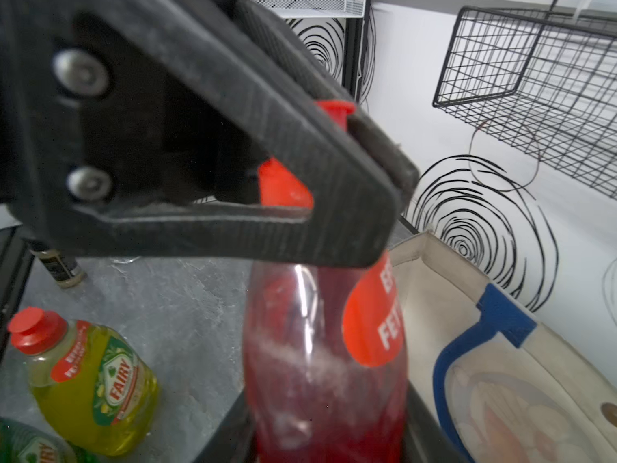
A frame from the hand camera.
forward gap from the jaw tips along the approach axis to the green bottle at <11, 443>: 54mm
forward gap from the jaw tips along the approach axis to the yellow bottle at <92, 384>: 99mm
the yellow bottle at <92, 384> L/R of the jaws: left
range to the red dish soap bottle at <324, 355> from gripper tips: 42mm
the green bottle at <11, 443> lateral position vs fingertips: left: 252mm
